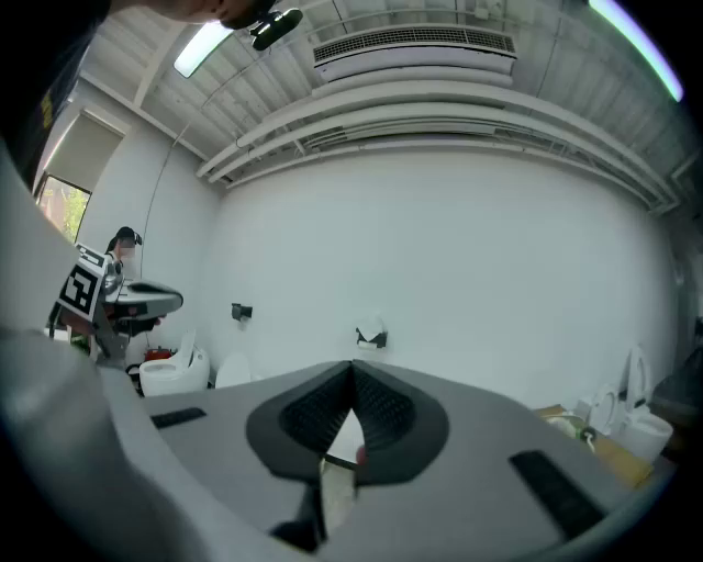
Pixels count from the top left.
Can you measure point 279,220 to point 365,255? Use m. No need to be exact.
0.87 m
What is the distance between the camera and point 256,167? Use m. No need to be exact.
1.73 m
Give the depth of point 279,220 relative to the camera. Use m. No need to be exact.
1.34 m
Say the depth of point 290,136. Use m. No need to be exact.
1.05 m
